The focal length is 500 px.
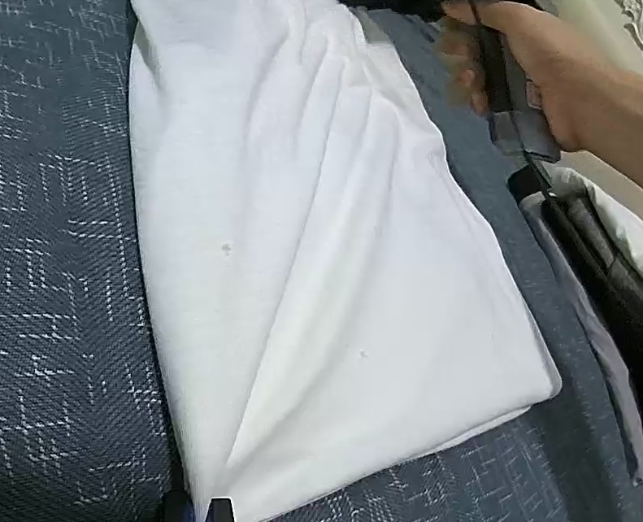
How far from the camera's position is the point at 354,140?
0.743 feet

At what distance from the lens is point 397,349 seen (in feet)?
0.57

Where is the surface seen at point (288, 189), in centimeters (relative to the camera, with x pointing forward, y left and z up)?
(17.3, 1.1, 2.5)

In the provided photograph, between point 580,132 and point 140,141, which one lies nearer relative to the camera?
point 140,141

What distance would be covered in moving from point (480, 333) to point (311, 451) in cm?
12.1

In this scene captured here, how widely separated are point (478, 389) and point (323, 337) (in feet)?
0.29

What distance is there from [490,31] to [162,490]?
0.31 meters

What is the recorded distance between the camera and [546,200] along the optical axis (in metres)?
0.54

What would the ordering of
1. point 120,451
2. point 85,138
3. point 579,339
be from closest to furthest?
point 120,451
point 85,138
point 579,339

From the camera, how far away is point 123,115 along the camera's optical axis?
0.500 ft

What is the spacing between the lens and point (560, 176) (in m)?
0.54

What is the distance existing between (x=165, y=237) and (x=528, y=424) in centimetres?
22.1

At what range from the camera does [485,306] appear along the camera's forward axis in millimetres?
238

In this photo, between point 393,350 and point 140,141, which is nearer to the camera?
point 140,141

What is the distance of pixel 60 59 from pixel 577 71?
0.848ft

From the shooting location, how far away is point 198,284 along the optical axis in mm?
130

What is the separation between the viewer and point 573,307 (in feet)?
1.58

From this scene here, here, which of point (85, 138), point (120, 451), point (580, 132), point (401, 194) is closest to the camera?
point (120, 451)

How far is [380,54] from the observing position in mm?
306

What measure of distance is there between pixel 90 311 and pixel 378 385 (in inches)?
3.65

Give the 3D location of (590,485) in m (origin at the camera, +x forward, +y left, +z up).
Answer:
(0.292, -0.196, -0.135)

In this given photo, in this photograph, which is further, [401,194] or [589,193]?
[589,193]

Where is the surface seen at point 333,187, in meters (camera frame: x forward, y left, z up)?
(0.195, -0.005, 0.028)
